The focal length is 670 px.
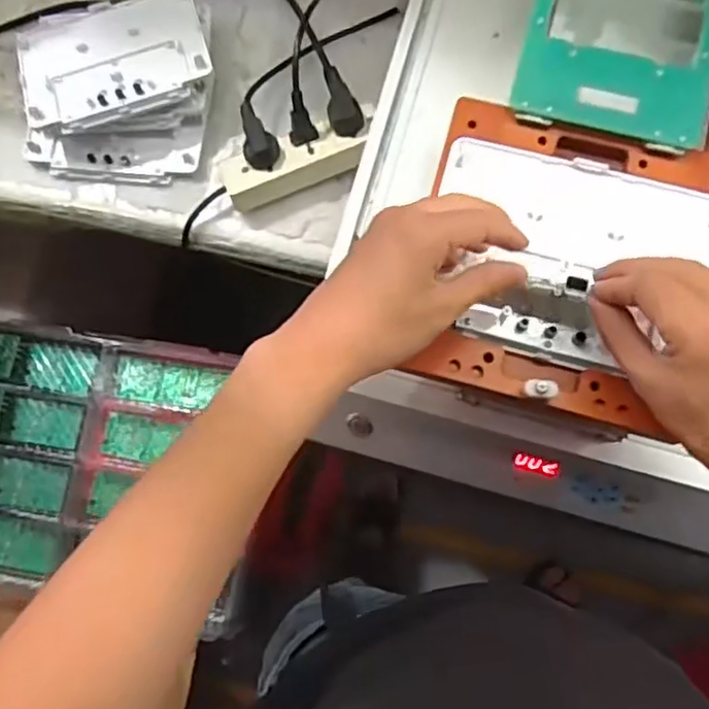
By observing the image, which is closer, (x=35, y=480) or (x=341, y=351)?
(x=341, y=351)

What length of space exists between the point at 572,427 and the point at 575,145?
7.78 inches

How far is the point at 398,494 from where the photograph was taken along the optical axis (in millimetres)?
1357

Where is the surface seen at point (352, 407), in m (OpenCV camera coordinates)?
(-0.001, 0.041, 0.516)

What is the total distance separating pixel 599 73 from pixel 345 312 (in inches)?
10.32

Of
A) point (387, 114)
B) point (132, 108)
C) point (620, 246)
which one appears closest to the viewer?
point (620, 246)

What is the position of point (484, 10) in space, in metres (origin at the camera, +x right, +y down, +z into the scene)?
(0.110, -0.289, 0.563)

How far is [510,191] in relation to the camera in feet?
1.50

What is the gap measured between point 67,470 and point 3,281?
0.29 meters

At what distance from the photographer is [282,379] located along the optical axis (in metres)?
0.34

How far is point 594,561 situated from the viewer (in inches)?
49.59

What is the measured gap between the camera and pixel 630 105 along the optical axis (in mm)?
455

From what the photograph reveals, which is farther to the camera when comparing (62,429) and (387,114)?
(62,429)

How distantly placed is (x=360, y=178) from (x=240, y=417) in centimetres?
27.5

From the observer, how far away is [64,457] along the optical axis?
0.92 m

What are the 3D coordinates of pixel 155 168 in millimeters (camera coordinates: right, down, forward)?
(-208, -194, 698)

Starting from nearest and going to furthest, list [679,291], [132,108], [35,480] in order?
1. [679,291]
2. [132,108]
3. [35,480]

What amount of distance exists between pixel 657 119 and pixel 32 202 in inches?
23.74

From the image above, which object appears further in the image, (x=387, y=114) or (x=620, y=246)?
(x=387, y=114)

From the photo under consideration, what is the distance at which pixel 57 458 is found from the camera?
0.92 m

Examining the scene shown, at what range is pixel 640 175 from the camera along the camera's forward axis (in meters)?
0.46

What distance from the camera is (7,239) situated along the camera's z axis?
36.39 inches

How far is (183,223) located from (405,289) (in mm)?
404
